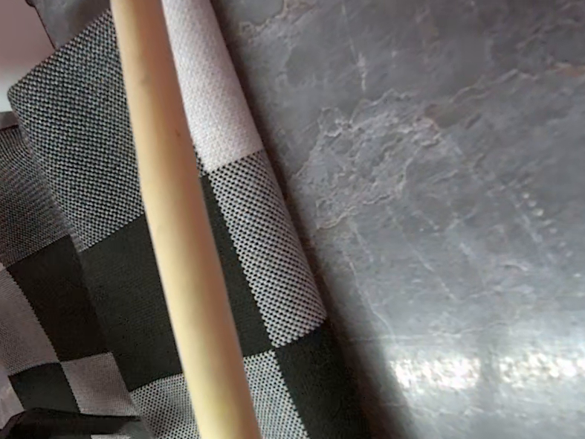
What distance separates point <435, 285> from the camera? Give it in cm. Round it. 19 cm.
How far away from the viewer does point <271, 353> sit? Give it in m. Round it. 0.21 m.
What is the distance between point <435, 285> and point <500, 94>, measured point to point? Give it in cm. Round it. 7 cm.
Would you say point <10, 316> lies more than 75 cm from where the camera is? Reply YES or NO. NO.
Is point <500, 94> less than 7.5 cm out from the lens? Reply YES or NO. NO.
